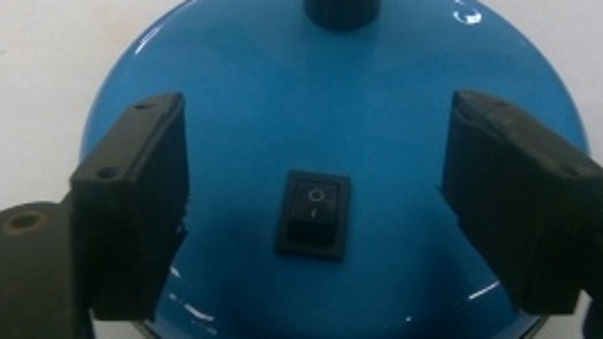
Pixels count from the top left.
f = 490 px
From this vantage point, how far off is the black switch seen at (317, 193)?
0.112 metres.

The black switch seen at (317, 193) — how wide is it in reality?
0.014 metres.

